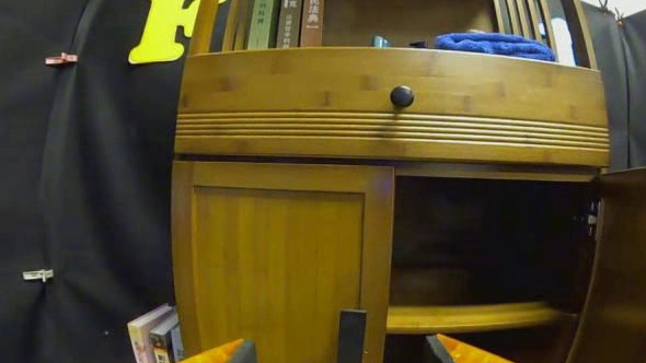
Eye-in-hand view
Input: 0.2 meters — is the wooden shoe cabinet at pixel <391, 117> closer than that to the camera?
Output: No.
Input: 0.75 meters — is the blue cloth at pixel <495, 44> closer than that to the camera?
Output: Yes.
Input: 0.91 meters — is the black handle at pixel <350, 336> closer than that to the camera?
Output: Yes.
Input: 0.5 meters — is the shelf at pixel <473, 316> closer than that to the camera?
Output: Yes.
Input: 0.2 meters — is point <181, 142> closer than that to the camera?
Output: No.
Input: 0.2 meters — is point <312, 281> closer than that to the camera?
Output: No.
